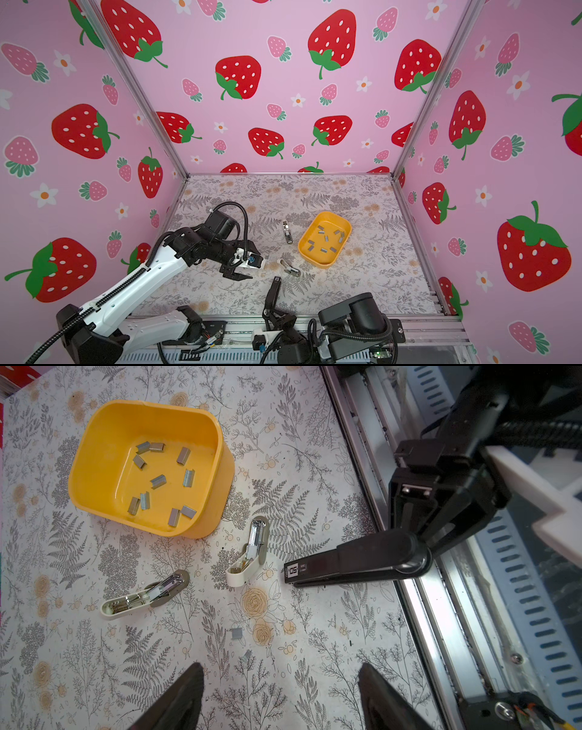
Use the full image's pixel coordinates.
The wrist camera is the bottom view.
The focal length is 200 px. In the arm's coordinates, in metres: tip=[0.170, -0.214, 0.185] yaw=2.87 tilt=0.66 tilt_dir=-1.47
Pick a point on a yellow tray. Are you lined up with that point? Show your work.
Yellow tray: at (224, 473)
Going straight down, the gripper lands at: (318, 618)
Gap right in the picture: about -0.119 m
Gap up in the picture: about 0.186 m
Picture right, in the arm's axes = (cos(yaw), sin(yaw)) = (cos(2.87), sin(2.87)) = (-0.963, 0.268)
Picture up, in the arm's axes = (-sin(yaw), cos(yaw)) = (-0.268, -0.963)
Move = gap right * picture right + gap up * picture up = -0.119 * (-0.963, 0.268) + 0.186 * (-0.268, -0.963) = (0.065, -0.211) m
Target = tip + move = (0.170, -0.214) + (0.065, -0.211) = (0.235, -0.425) m
Length of the move = sqrt(0.065^2 + (-0.211)^2) = 0.221 m
Lined up (within 0.02 m)? 0.221 >= 0.02, so no
